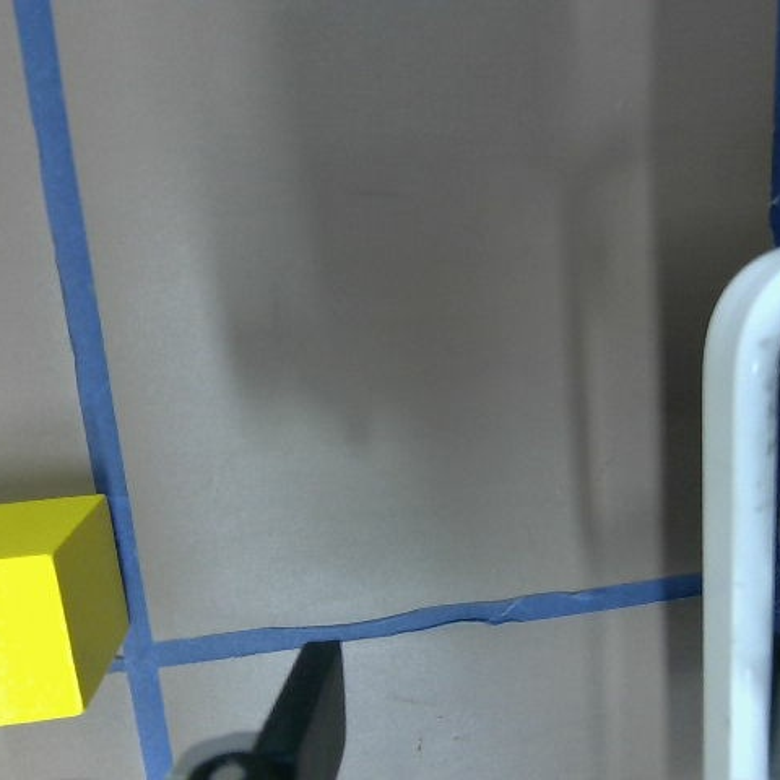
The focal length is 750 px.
Prompt: How far ahead of the fingertips is the block at (41, 600), measured along the gripper's pointing direction? A rough figure will do.
Response: Around 5 centimetres.

Prompt: Is the pale handle at (771, 293) at a distance of less than 21 centimetres from the tips of the gripper fingers?
Response: Yes.

Prompt: The block at (41, 600), relative to the gripper: left side or right side?
Response: Left.

